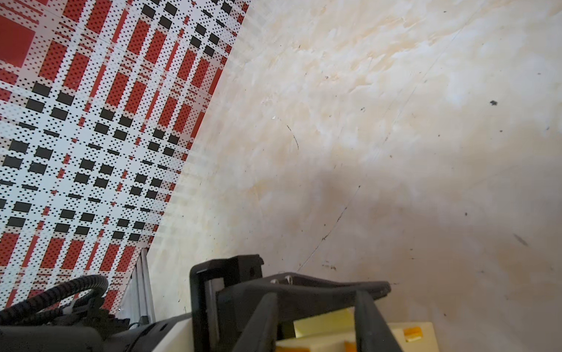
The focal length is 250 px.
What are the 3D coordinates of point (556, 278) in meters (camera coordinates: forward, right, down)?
(0.100, 0.127, 0.044)

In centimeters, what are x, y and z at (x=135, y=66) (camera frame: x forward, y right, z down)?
(59.3, -31.5, -22.7)

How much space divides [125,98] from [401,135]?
2.027ft

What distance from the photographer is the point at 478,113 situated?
0.14 m

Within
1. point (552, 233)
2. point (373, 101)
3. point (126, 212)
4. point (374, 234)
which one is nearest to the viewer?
point (552, 233)

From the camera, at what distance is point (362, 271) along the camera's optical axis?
0.593ft

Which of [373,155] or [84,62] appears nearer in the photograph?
[373,155]

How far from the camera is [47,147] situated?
0.57m

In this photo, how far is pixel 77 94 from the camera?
1.850 ft

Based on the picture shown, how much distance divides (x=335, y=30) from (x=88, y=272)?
74.1cm

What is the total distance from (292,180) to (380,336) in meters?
0.21

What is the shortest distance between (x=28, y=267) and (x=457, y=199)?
2.646ft

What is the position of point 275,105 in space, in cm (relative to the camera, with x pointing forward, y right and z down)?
(35.7, -0.5, -9.4)

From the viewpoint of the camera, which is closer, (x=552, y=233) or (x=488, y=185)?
(x=552, y=233)

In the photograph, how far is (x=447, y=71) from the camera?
0.545 ft

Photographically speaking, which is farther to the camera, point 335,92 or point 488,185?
point 335,92

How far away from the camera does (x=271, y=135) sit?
344 millimetres

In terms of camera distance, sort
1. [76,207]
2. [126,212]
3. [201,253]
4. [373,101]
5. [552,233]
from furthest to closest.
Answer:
[126,212] > [76,207] > [201,253] > [373,101] > [552,233]

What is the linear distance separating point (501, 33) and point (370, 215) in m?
0.14

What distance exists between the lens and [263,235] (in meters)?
0.29

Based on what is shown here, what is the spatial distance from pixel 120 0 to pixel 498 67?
677 mm

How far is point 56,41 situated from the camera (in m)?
0.53

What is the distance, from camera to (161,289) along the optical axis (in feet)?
1.67
